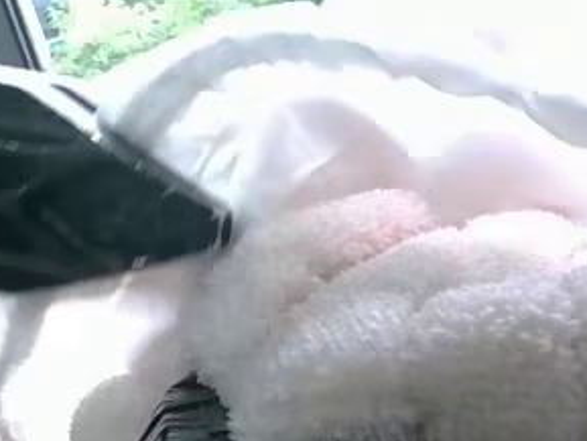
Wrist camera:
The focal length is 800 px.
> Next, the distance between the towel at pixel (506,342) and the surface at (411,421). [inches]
0.4 in.
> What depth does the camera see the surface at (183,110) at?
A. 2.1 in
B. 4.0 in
B. 4.0 in
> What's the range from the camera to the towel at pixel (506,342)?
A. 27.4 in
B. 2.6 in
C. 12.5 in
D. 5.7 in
B. 2.6 in
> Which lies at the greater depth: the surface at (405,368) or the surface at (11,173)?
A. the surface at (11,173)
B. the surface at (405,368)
A. the surface at (11,173)
